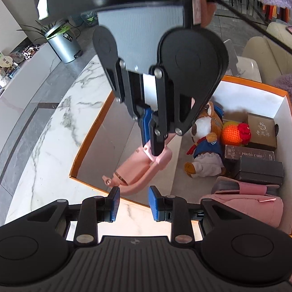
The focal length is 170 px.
How distant is the plush toy at (206, 144) from the orange-edged box at (87, 144)? No need to be exact. Around 7 inches
depth from camera for the orange-edged box at (87, 144)
No need to be exact. Around 9 inches
How far do you reckon the dark grey case at (261, 169) is from the pink pouch at (244, 205)? No need to be exact. Around 3 inches
Tell me how far into the scene the plush toy at (206, 144) sits, measured from the camera. No need to be exact. Around 9 inches
